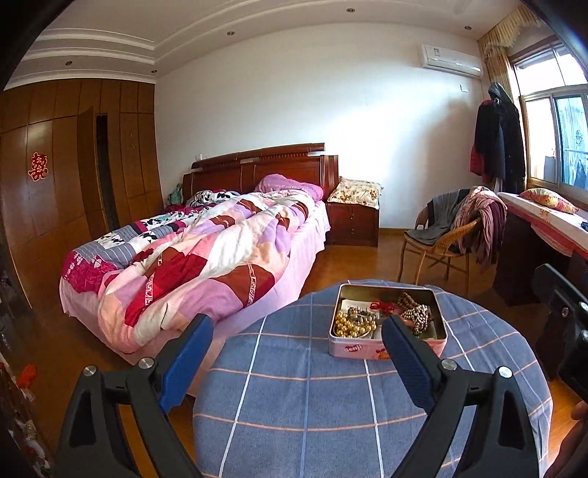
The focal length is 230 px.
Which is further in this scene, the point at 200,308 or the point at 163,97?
the point at 163,97

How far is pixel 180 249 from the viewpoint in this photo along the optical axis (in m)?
0.894

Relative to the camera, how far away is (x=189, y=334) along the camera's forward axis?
91mm

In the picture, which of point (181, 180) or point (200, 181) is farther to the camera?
point (181, 180)

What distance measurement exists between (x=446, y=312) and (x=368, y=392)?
0.254 meters

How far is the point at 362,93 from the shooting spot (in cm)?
197.8

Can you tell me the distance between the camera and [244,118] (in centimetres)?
240.4

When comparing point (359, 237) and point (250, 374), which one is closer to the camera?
point (250, 374)

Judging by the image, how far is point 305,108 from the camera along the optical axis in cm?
220.3

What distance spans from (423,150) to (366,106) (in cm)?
79.5

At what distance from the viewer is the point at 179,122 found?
2609 mm

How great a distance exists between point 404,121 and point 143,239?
265.1 cm

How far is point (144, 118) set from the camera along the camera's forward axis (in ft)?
8.020

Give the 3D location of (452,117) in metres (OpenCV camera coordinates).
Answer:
(1.799, -1.568, 1.779)

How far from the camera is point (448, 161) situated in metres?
2.018

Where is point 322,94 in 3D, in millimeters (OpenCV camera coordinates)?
(297, -1804, 2089)

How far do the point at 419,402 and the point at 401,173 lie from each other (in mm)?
2630
